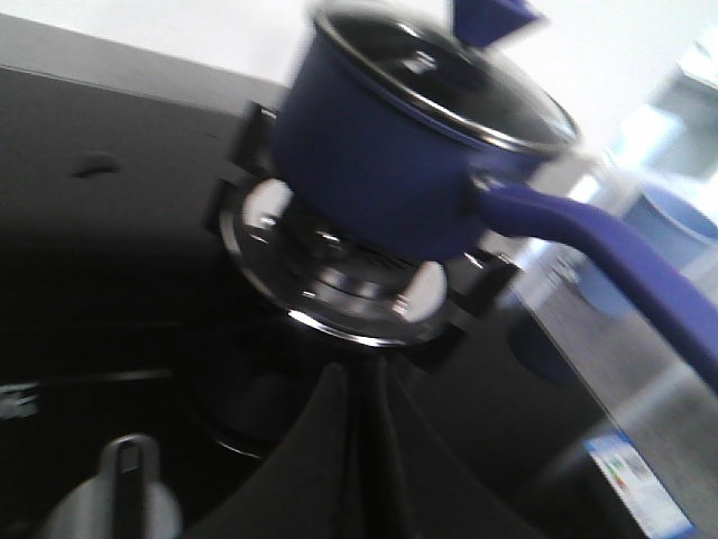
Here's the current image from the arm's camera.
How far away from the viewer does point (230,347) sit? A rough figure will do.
I'd estimate 297 mm.
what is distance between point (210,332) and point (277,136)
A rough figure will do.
That's roughly 115 mm.
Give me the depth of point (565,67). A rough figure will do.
Somewhere near 737 mm.
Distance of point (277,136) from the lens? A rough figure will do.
314 mm, roughly.
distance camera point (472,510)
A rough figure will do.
66 mm, roughly.
